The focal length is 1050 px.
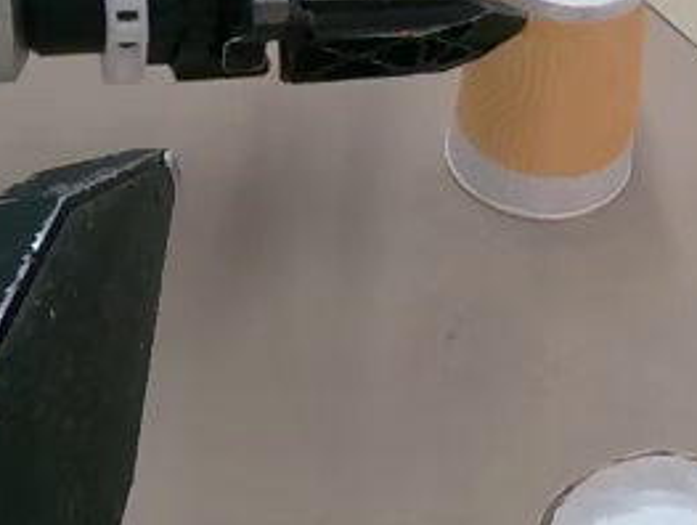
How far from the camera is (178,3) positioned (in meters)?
0.28

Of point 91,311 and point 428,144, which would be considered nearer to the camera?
point 91,311

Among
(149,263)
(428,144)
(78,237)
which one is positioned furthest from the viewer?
(428,144)

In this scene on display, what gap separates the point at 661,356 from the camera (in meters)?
0.33

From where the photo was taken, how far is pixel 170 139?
39.0 cm

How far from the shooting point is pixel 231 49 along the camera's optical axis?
0.28m

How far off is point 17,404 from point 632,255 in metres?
0.31

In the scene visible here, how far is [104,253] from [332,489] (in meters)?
0.23

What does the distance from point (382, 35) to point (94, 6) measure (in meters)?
0.08

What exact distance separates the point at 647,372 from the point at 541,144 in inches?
3.19

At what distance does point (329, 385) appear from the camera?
0.32 metres

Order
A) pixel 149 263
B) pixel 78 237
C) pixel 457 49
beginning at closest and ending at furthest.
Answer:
pixel 78 237
pixel 149 263
pixel 457 49

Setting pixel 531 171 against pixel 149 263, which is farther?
pixel 531 171

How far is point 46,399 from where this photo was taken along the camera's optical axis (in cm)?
7.1

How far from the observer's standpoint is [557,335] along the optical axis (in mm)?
334

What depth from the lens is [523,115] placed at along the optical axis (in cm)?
34.0

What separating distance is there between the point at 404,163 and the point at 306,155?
36 mm

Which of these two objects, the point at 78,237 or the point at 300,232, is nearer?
the point at 78,237

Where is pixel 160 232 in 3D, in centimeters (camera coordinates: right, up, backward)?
(-1.8, 0.3, -10.2)

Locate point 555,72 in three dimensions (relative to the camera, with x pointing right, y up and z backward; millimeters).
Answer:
(66, 60, -327)

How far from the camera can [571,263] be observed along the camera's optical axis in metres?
0.35

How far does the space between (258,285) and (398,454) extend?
0.248 feet

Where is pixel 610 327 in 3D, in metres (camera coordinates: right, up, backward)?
(0.084, -0.020, -0.336)
